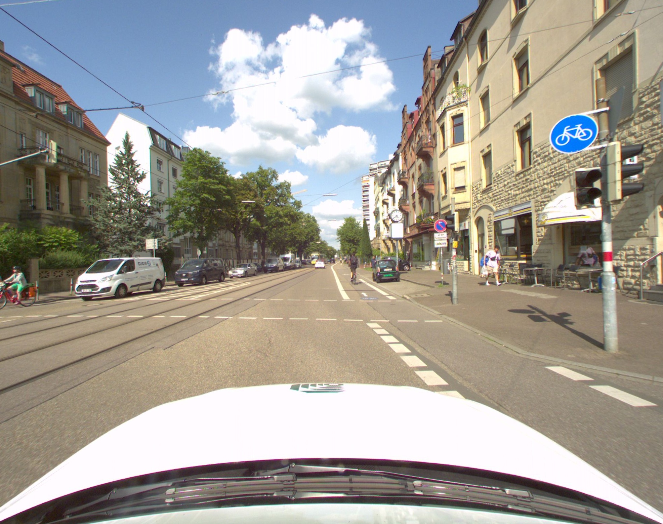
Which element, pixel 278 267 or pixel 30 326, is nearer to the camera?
pixel 30 326

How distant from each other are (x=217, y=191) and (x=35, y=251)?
15.2 metres

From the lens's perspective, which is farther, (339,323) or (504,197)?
(504,197)

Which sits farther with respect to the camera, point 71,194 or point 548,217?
point 71,194

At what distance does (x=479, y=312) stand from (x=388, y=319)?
239cm

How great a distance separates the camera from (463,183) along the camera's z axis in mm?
21946

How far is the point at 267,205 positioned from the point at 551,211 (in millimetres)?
40261

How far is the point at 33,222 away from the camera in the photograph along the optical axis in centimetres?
2101

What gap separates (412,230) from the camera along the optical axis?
40044 millimetres

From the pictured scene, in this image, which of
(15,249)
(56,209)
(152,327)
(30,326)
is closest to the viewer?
(152,327)

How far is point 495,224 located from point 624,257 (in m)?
8.36

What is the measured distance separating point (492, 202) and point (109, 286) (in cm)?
2003

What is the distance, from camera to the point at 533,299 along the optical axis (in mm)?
9806

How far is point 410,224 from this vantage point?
40.7m

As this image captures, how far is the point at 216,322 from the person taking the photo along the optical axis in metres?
7.88

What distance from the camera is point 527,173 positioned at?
1518cm

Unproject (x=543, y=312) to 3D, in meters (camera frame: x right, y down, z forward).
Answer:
(4.97, 1.19, 8.04)

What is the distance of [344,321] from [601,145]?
569cm

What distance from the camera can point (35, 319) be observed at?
29.4 ft

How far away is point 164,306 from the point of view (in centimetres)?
1095

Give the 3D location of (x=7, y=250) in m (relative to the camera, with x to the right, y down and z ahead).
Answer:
(-17.38, -0.58, 16.40)

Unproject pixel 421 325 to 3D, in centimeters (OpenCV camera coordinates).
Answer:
(199, 140, 746)

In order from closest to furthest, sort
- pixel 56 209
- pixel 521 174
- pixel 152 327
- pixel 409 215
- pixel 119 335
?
pixel 119 335, pixel 152 327, pixel 521 174, pixel 56 209, pixel 409 215
